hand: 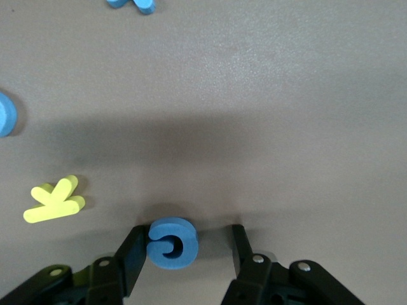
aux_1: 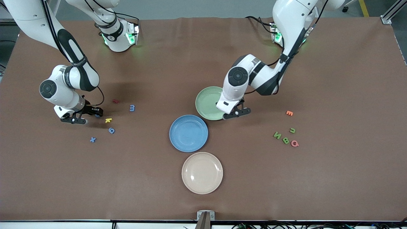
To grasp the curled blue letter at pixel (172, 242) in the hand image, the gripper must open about 1.2 in.
